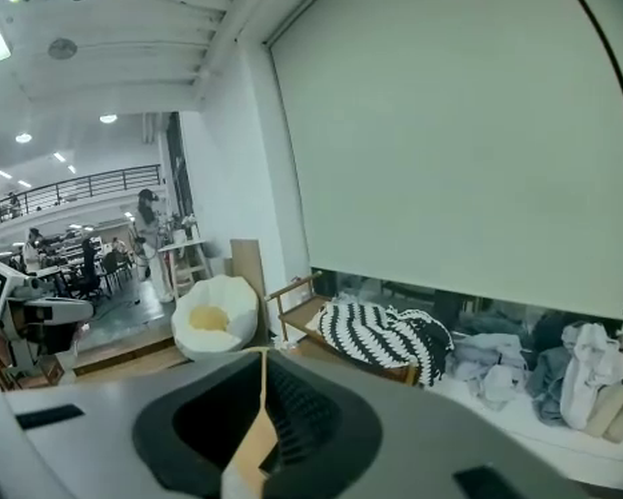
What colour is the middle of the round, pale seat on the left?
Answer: The middle of the round seat is yellow.
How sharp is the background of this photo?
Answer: Rather soft and grainy.
please estimate depth for the striped cushion at <376, 334>
A rough figure will do.
Answer: 0.6 m
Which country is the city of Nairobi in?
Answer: Kenya.
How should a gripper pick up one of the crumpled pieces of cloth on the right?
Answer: Pinch a loose fold and lift slowly.
